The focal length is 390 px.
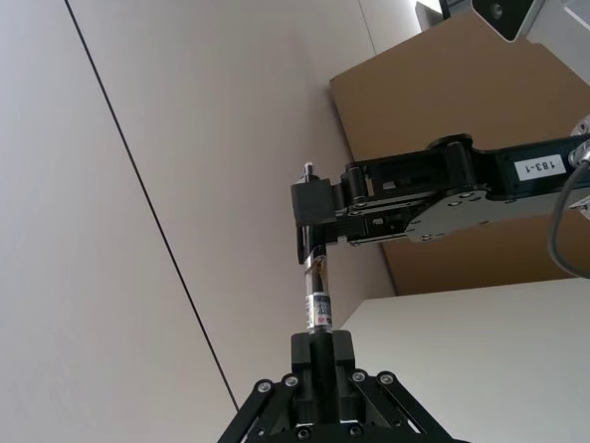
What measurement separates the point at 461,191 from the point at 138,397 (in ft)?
1.522

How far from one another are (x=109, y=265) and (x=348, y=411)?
0.417 m

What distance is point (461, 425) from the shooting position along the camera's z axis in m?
0.457

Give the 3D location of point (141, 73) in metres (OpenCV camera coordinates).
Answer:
(-0.220, -0.213, 0.562)

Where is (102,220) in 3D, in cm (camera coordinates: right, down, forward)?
(-23.5, -0.1, 48.4)

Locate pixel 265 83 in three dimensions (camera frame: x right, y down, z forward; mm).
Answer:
(-59, -275, 773)

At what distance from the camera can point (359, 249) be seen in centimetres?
93.1

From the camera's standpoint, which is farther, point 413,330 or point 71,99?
point 413,330

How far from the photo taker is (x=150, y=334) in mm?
504

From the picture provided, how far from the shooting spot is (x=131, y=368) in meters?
0.477

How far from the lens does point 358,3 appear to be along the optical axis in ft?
3.986

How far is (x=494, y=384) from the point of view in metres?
0.510

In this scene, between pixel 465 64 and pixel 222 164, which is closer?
pixel 222 164

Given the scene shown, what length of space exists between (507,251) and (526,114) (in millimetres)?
273

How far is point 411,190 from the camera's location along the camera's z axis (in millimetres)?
162

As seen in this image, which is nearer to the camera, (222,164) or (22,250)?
(22,250)

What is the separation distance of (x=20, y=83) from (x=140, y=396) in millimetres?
388

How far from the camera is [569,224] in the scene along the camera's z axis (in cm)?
71.4

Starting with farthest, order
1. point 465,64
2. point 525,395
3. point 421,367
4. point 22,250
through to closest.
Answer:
point 465,64 → point 421,367 → point 525,395 → point 22,250

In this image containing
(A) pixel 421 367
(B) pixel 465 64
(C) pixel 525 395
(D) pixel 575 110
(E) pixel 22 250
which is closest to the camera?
(E) pixel 22 250

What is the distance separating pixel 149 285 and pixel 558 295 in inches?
27.23

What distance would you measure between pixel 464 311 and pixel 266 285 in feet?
1.229

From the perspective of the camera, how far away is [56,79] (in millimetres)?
469
